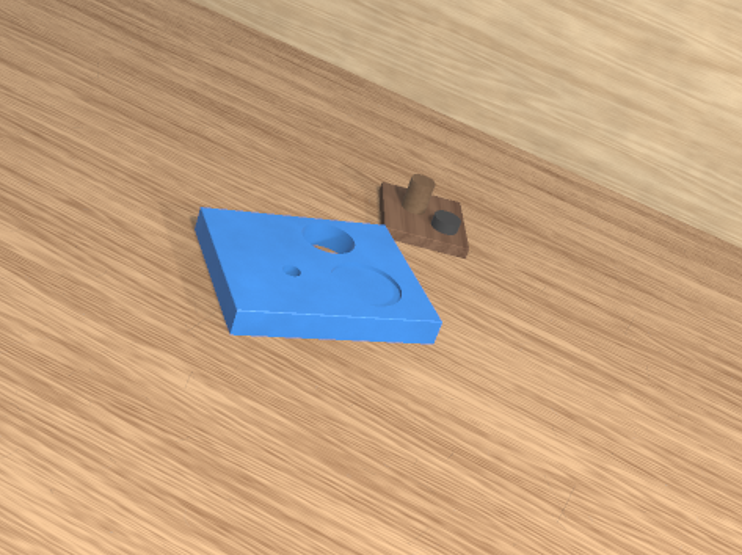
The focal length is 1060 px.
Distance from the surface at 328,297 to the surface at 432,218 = 0.202 meters
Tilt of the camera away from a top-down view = 60°
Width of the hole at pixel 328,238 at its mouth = 0.042 meters
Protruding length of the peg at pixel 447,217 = 0.010 meters
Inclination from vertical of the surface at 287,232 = 90°
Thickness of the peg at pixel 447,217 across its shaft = 0.024 meters
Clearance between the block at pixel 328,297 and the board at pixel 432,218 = 0.016 meters
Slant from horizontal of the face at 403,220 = 1°
